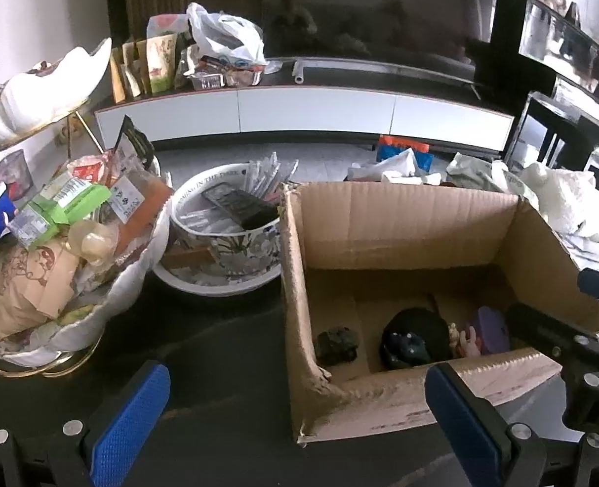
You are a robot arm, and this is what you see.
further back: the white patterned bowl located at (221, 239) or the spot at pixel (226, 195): spot at pixel (226, 195)
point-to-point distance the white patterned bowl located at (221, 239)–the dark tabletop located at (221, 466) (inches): 8.4
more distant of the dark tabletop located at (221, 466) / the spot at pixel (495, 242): spot at pixel (495, 242)
